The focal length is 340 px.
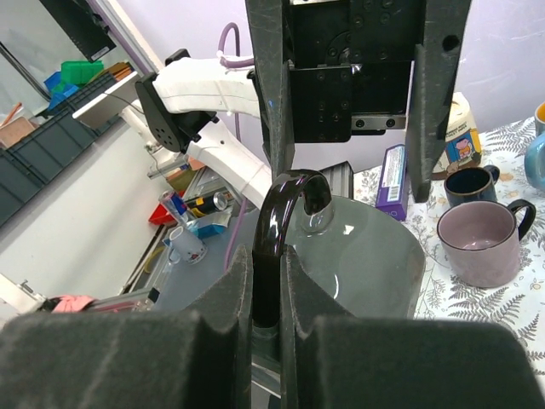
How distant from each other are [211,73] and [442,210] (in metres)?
0.45

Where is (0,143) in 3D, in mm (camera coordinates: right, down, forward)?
(-1594, -378, 1935)

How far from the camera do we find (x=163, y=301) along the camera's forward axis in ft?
2.65

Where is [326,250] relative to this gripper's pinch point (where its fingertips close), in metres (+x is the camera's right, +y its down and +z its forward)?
(0.025, -0.001, 0.000)

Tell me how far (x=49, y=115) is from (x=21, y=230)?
1.02 metres

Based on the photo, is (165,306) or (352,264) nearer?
(352,264)

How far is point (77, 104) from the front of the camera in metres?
2.44

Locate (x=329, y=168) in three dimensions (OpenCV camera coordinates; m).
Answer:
(0.148, -0.103, 0.865)

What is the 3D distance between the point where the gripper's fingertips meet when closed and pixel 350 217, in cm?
4.3

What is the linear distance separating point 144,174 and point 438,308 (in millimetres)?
2848

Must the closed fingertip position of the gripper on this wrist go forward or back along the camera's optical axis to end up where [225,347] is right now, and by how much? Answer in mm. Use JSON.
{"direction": "back", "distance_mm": 103}

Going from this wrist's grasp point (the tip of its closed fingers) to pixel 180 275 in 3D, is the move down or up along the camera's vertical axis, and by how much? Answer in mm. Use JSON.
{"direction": "down", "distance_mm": 153}

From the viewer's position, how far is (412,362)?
1.22 inches

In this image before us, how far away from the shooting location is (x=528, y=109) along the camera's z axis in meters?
0.67

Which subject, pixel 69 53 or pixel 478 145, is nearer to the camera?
pixel 478 145

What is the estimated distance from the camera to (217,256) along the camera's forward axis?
829mm

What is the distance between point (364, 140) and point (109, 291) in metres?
2.21

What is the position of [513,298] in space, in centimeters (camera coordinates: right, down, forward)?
(30.6, 11.5, 42.1)

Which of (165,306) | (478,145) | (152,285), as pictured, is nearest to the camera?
(478,145)

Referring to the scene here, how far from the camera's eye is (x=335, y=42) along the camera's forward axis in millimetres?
199

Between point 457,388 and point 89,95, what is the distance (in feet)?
9.76

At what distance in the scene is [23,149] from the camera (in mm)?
2040

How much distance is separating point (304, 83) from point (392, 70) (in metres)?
0.05

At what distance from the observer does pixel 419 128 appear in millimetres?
162

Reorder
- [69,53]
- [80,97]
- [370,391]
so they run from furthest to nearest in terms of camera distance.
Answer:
[69,53] > [80,97] > [370,391]

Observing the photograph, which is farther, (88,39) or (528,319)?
(88,39)

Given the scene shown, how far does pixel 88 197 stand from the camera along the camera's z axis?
2.39m
